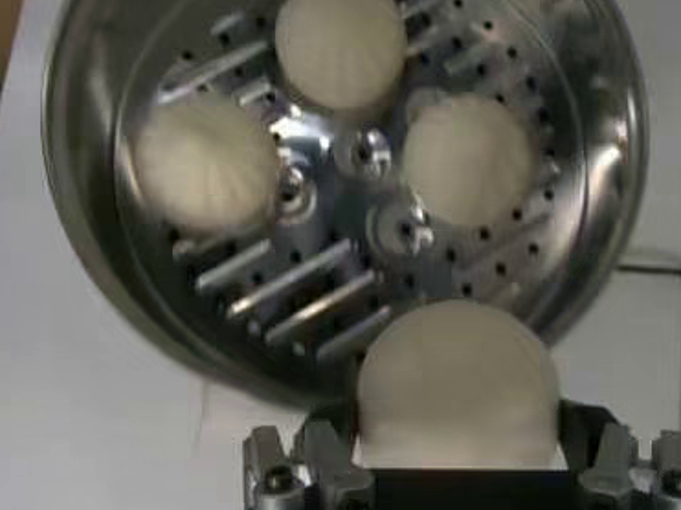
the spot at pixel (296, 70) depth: 35.6cm
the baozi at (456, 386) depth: 21.6cm
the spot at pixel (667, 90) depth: 52.6cm
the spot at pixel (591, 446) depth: 17.8cm
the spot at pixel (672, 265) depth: 49.9cm
